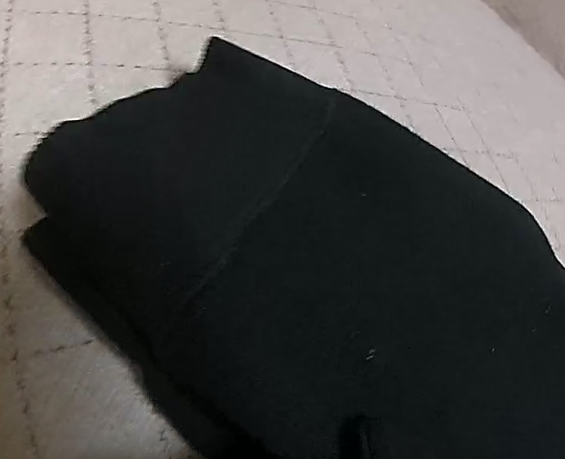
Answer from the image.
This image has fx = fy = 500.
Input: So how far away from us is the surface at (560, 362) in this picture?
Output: Looks like 172mm.
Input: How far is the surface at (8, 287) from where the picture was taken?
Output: 112mm or so.
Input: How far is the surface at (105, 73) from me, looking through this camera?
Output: Somewhere near 167mm.
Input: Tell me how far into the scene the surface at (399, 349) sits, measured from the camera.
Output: About 139mm.
